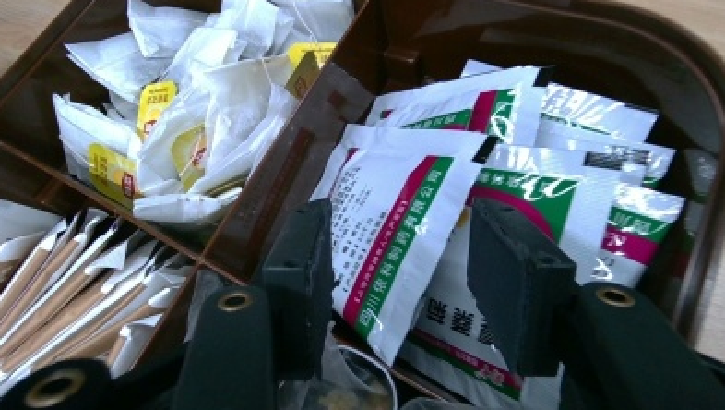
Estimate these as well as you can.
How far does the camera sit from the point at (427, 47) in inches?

6.8

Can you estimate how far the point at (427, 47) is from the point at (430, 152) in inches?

2.7

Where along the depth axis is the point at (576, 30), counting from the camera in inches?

5.2

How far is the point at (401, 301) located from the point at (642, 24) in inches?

4.3

